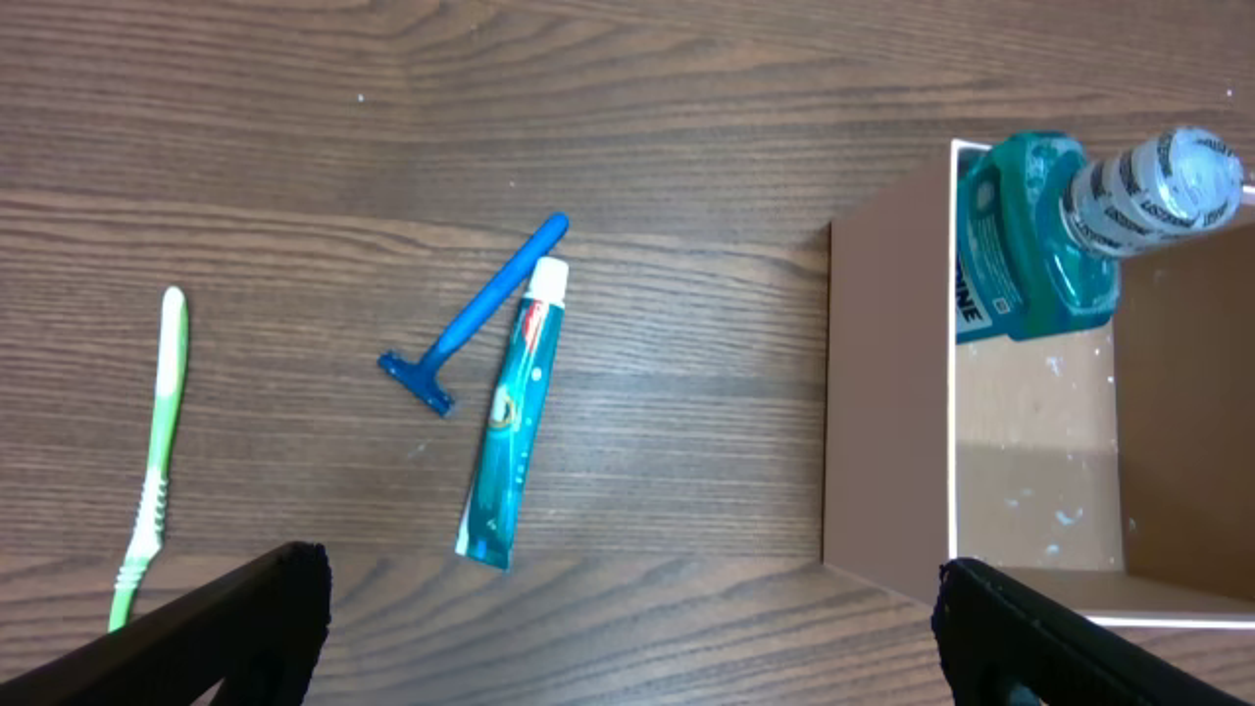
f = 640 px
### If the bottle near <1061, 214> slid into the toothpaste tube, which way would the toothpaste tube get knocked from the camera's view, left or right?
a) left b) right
a

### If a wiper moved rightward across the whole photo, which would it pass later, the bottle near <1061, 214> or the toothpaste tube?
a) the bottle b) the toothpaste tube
a

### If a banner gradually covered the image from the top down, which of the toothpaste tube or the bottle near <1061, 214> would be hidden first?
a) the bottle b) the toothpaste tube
a

